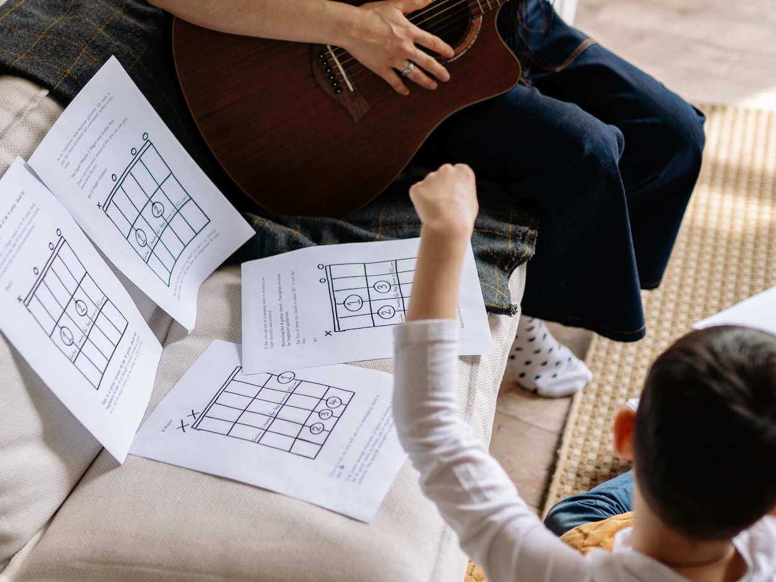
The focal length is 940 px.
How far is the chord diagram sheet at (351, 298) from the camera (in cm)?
124.8
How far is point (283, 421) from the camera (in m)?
1.082
